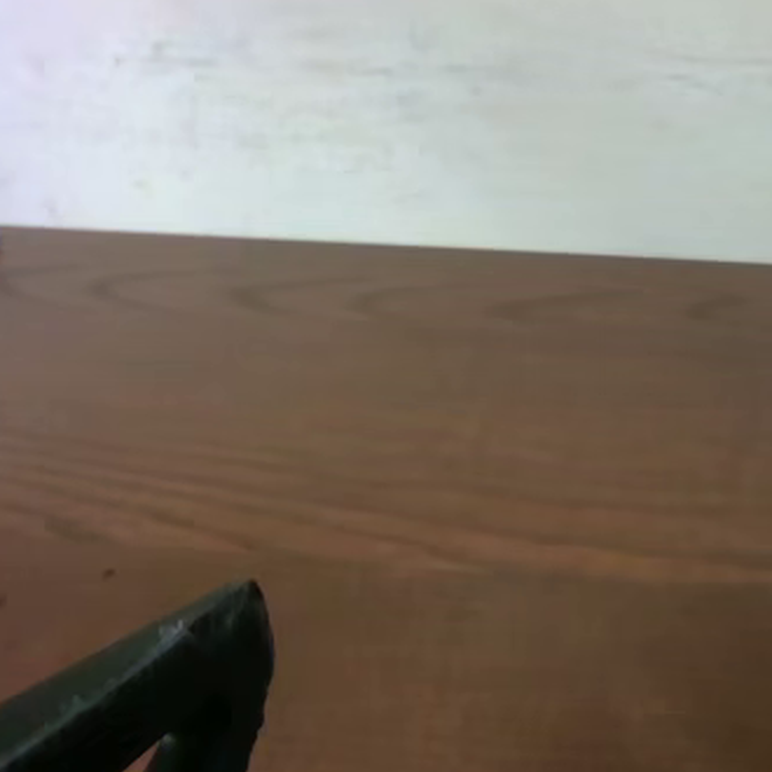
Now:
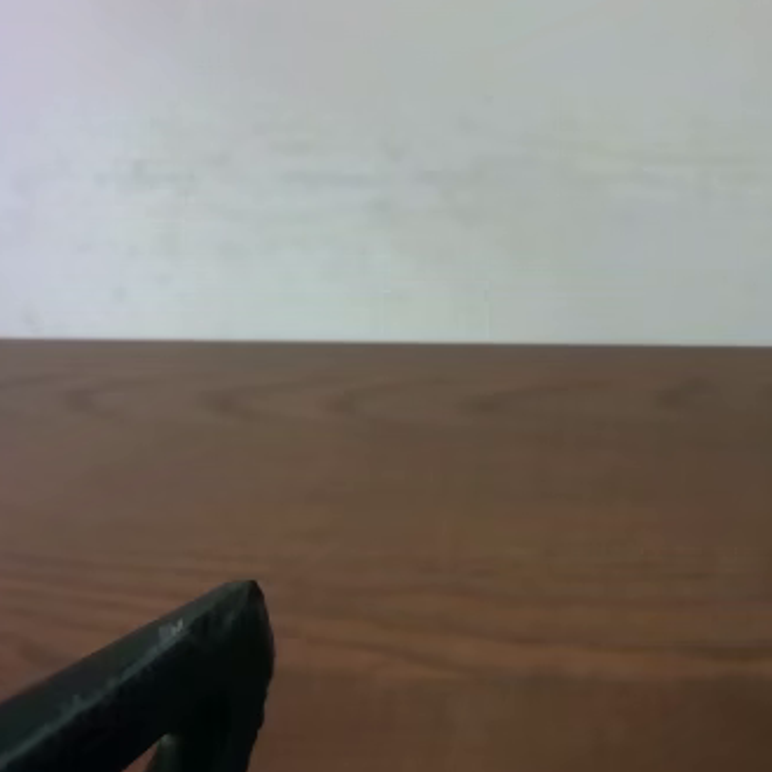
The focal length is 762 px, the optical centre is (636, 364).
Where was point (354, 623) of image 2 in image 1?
[374, 516]
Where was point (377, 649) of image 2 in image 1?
[397, 542]
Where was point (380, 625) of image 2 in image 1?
[400, 520]
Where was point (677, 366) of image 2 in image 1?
[706, 280]
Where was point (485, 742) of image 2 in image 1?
[504, 636]
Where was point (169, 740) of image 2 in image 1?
on the gripper
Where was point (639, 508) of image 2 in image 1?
[664, 419]
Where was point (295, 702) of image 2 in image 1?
[316, 589]
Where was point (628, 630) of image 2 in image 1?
[649, 536]
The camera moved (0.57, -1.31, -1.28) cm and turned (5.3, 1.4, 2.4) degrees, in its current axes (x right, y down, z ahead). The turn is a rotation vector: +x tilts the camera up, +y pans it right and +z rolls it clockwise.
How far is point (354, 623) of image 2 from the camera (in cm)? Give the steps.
Same point in image 1: (374, 516)
Lens distortion: small
Without the rotation = (374, 516) rotated by (-5.3, -1.4, -2.4) degrees = (355, 604)
Disparity in y = 604 - 623 = -19 px
Pixels from centre = 604 - 364 = 240 px
Depth = (focal length × move down - pixels from centre × move ahead) / disparity = (762 × (-1.31) - 240 × (-1.28)) / (-19) = (-998.22 - (-307.2)) / (-19) = -691.02 / (-19) = 36.4 cm
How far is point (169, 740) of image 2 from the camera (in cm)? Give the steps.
Same point in image 1: it moves with the camera, so can't triangulate
Depth by eye ≈ 8.2 cm
